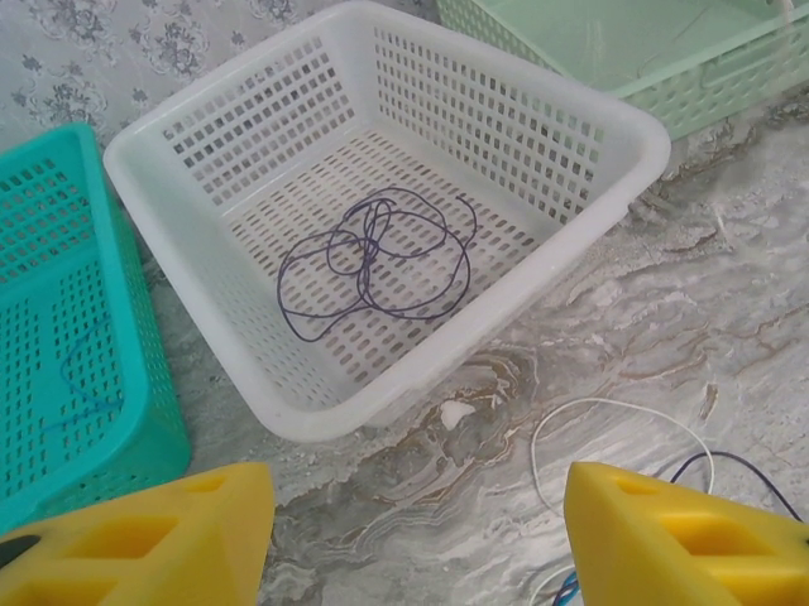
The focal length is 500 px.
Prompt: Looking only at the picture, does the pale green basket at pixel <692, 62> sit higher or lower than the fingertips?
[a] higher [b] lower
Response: [a] higher

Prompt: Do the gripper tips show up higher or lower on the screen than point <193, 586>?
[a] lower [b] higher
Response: [b] higher

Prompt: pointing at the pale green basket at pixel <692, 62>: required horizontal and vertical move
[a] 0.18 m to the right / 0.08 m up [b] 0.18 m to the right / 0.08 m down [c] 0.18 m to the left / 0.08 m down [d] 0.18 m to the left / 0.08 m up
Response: [a] 0.18 m to the right / 0.08 m up

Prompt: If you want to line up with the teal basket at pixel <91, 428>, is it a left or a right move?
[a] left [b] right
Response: [a] left

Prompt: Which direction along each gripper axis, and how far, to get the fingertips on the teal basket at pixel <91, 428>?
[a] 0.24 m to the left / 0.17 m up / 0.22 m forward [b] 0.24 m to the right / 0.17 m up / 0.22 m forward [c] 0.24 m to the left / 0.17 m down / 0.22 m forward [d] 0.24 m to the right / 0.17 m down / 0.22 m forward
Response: [c] 0.24 m to the left / 0.17 m down / 0.22 m forward

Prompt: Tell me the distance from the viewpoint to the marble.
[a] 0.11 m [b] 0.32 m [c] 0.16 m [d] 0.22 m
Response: [b] 0.32 m

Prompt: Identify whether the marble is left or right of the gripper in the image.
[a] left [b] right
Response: [b] right

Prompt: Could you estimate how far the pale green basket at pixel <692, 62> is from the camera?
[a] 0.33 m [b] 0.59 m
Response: [a] 0.33 m

